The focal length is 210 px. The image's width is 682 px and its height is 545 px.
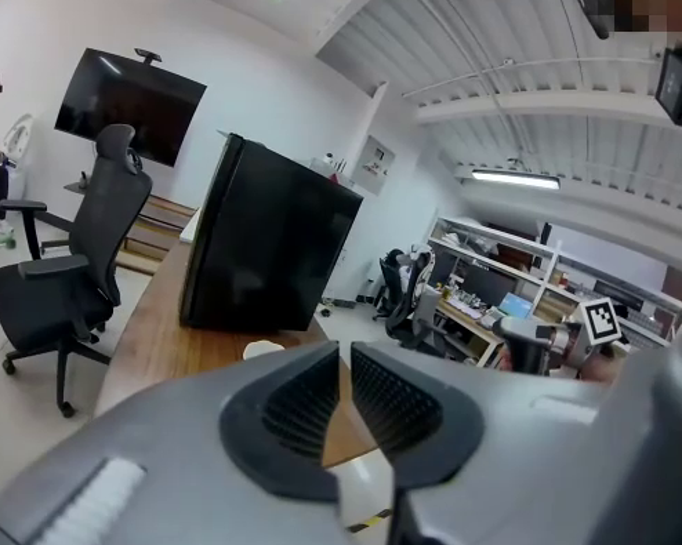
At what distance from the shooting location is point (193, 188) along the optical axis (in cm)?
159.5

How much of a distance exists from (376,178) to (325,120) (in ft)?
2.965

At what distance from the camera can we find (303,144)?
190.6cm

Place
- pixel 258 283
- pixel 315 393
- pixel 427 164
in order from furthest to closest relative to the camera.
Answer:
pixel 427 164 > pixel 258 283 > pixel 315 393

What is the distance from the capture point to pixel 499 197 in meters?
2.968

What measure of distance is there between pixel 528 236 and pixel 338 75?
15.039 feet

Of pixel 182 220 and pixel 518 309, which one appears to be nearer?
pixel 182 220

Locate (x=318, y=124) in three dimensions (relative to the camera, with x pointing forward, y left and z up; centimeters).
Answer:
(188.9, 24.5, 157.9)

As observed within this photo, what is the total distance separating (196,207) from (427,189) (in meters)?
3.114

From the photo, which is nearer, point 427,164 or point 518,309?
point 518,309

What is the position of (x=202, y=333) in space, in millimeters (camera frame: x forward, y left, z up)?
(477, 354, -166)

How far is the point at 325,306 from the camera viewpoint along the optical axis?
8.522 feet

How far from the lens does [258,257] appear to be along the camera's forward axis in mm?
482

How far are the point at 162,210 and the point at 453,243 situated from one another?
3.885m

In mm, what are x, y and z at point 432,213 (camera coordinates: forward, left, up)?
(3278, -1571, 982)

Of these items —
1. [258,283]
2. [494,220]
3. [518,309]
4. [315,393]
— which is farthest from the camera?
[494,220]

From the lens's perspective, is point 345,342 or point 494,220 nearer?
point 345,342

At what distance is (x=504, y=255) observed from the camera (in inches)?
150.78

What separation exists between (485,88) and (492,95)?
0.336 metres

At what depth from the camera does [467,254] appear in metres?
3.038

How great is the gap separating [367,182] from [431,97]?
135.7 cm

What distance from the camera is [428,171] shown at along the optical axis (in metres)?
2.849

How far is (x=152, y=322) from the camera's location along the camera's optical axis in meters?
0.407
